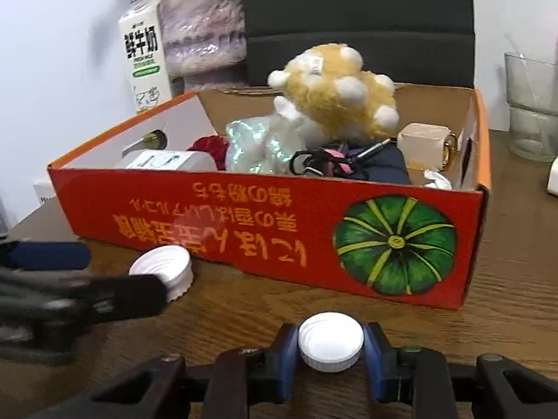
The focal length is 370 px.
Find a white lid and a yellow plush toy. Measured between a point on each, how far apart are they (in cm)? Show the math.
White lid: at (331, 338), depth: about 15.1 cm
Yellow plush toy: at (336, 102), depth: about 22.9 cm
Gap in the image plane: about 13.2 cm
Depth gap = 22.9 - 15.1 = 7.8 cm
Straight-line distance = sqrt(gap in the image plane^2 + depth gap^2) = sqrt(13.2^2 + 7.8^2) = 15.3 cm
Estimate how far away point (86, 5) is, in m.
0.518
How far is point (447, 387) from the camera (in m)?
0.076
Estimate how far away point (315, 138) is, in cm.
26.2
